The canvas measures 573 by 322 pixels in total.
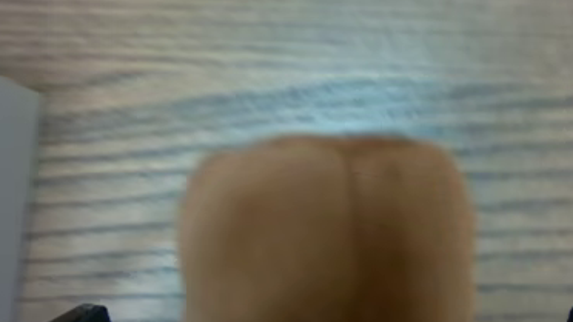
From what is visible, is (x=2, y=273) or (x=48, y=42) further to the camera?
(x=48, y=42)

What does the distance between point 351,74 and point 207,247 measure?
82 millimetres

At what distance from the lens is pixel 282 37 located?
188 millimetres

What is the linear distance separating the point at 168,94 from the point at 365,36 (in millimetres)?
77

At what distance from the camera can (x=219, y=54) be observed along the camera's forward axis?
190 millimetres

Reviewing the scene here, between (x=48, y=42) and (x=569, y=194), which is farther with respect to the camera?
(x=48, y=42)

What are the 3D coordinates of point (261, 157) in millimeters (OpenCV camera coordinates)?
(-9, -1, 182)

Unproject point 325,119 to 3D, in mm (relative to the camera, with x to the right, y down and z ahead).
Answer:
(15, -15, 184)

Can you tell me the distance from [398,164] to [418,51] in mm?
44

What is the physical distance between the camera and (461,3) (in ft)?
0.60

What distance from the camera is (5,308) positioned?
17.8 centimetres

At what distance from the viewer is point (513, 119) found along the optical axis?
17.8cm

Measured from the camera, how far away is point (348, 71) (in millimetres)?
185

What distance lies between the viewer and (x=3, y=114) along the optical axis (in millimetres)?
170

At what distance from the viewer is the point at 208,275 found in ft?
0.59

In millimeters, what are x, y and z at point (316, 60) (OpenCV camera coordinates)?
(12, -37, 186)

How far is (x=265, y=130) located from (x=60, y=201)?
3.13 inches

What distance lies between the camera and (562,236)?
172mm

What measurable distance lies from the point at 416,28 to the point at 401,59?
0.01 metres

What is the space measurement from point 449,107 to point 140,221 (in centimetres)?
12.0
